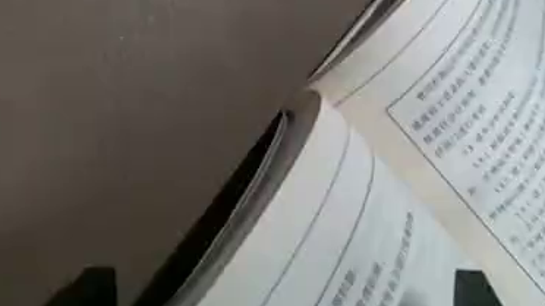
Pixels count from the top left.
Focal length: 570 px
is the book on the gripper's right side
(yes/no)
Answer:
Yes.
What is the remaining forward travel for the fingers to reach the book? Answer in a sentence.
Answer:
The fingertips would draw even with the book after a forward move of 5.0 centimeters.
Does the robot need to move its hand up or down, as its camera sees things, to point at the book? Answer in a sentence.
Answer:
In the gripper's camera frame, the direction toward the book is up.
